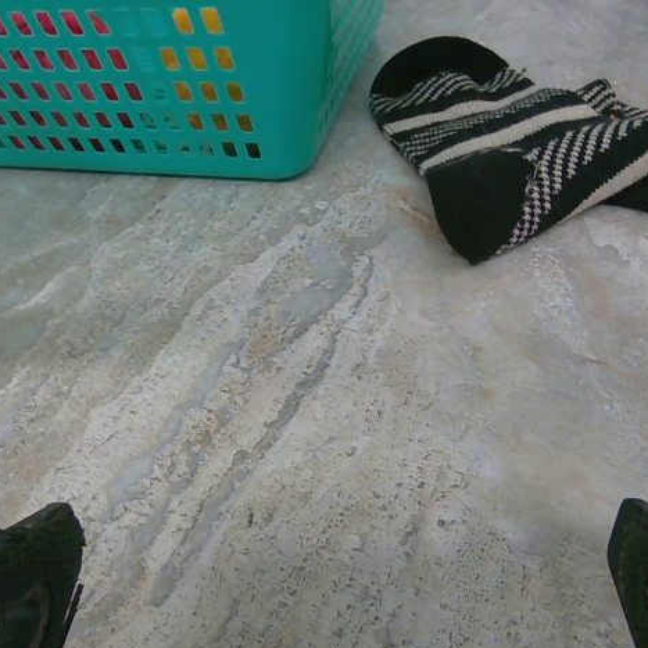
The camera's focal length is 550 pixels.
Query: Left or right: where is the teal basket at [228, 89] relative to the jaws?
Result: Left
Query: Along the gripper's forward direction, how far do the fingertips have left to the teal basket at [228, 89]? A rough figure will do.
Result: Approx. 15 centimetres
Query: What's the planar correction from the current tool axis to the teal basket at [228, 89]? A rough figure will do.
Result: 4 centimetres to the left and 7 centimetres up
